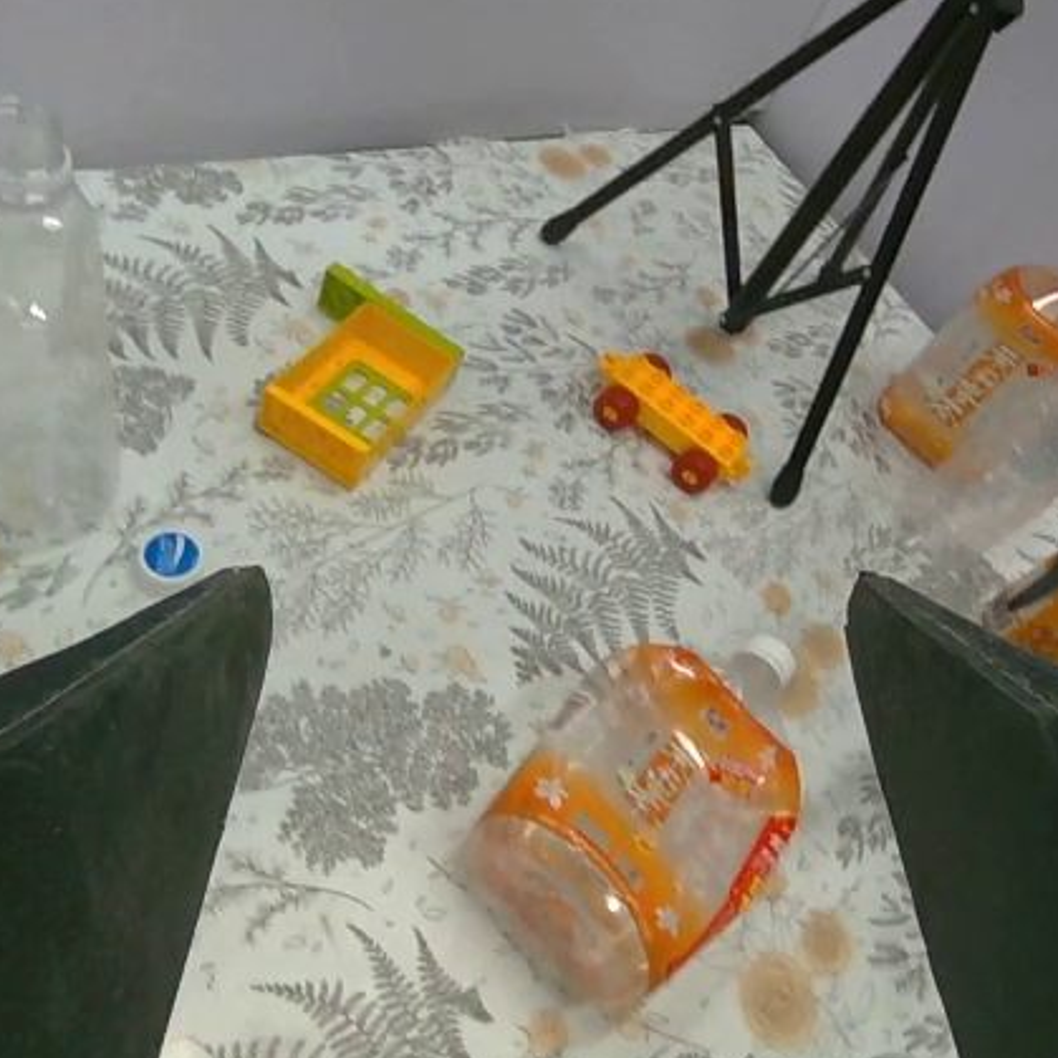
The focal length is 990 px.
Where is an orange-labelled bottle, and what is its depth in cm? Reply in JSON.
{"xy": [1034, 326], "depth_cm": 63.0}
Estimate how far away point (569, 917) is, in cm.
39.3
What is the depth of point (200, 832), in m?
0.124
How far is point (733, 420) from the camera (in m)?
0.651
